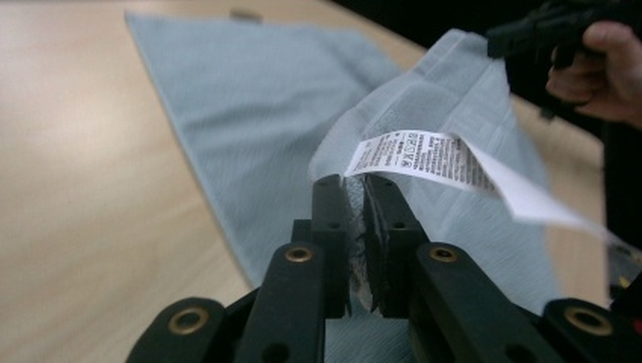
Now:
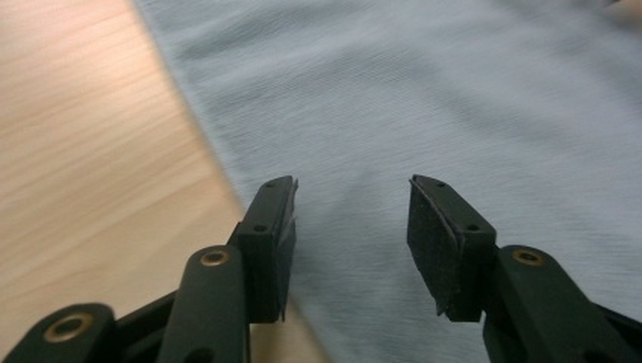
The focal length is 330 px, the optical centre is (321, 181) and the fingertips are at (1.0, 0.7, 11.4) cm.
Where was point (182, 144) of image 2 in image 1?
[184, 182]
